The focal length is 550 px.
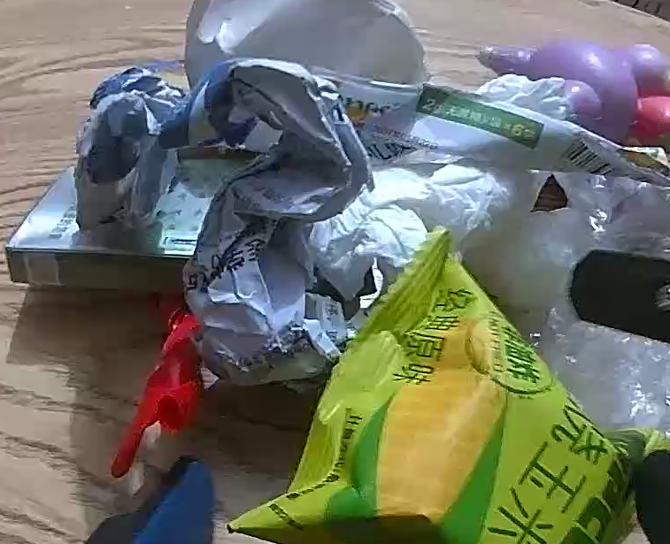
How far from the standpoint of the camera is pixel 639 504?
0.323ft

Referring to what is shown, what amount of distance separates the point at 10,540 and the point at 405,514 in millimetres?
102

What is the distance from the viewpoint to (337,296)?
0.397 ft

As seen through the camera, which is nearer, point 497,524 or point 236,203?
point 497,524

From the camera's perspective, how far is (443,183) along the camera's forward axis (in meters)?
0.13

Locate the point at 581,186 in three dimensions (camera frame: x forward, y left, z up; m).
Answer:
(0.141, -0.068, 0.025)

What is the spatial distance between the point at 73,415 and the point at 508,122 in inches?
5.45

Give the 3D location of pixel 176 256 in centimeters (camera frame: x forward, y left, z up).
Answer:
(13.7, 4.1, 0.4)

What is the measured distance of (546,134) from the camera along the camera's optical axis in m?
0.13

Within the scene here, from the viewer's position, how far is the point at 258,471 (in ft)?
0.42

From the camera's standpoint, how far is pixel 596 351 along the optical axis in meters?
0.13

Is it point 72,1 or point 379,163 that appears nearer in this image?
point 379,163

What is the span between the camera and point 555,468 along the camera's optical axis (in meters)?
0.09

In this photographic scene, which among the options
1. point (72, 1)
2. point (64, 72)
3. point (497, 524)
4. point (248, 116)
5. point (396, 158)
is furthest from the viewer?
point (72, 1)

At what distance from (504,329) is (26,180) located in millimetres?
179

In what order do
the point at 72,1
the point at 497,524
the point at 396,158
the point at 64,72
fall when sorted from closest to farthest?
1. the point at 497,524
2. the point at 396,158
3. the point at 64,72
4. the point at 72,1

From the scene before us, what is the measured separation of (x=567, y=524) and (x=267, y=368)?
69mm

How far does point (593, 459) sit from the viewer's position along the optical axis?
98 mm

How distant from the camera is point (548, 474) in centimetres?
9.3

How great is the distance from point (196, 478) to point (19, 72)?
234 millimetres

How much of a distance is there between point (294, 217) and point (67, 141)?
14.3 cm

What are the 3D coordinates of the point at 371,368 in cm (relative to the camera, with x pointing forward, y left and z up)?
(10.6, -0.7, -1.9)

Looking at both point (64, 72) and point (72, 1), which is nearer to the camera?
point (64, 72)
